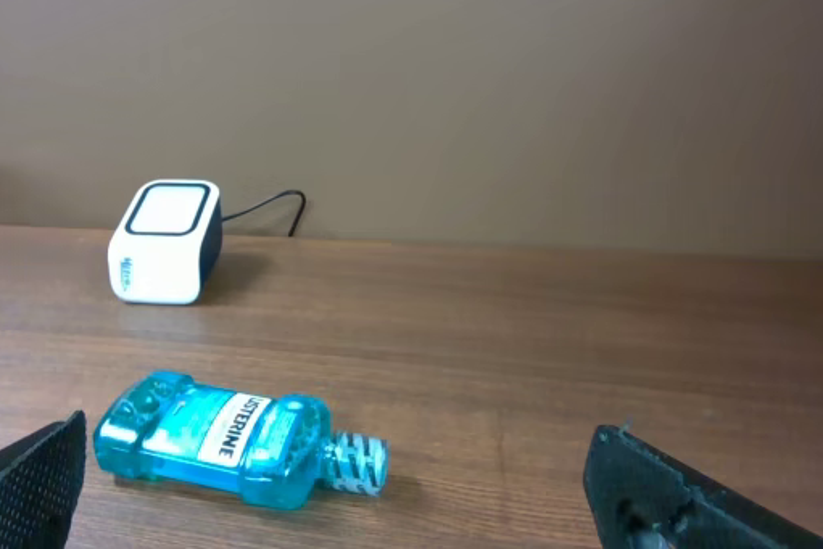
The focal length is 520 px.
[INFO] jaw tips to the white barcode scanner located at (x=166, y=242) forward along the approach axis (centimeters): 37.2
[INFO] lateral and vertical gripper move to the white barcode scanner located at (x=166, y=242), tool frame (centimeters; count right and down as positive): (-15.8, 11.7)
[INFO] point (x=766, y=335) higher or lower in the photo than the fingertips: higher
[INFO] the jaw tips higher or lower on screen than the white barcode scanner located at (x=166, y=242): lower
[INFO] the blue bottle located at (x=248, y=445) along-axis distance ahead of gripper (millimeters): 141
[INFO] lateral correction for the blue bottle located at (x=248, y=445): left
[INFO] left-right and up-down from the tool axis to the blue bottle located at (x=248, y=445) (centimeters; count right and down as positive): (-4.7, 13.7)
